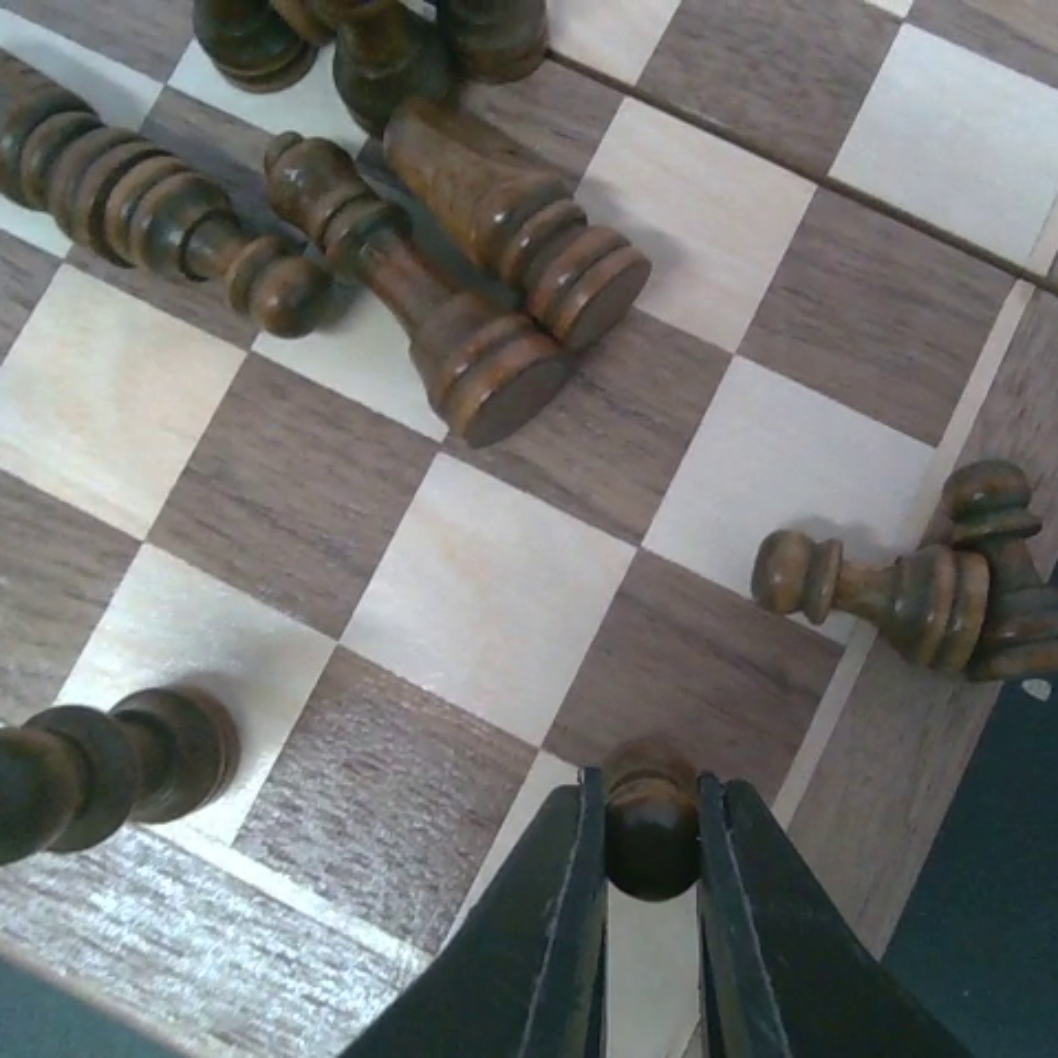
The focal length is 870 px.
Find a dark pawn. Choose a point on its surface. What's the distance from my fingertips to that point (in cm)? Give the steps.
Where the fingertips would meet: pixel (650, 831), depth ~ 9.6 cm
Dark pawn: pixel (54, 783), depth ~ 8.1 cm
Forward = object depth - fingertip depth = 8.1 - 9.6 = -1.5 cm
Right of the fingertips ~ -5.7 cm
Down from the fingertips ~ -0.9 cm
Total distance = sqrt(forward**2 + right**2 + down**2) = sqrt((-1.5)**2 + (-5.7)**2 + (-0.9)**2) = 6.0 cm
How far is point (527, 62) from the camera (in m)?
0.122
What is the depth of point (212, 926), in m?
0.112
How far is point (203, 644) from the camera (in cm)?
11.6
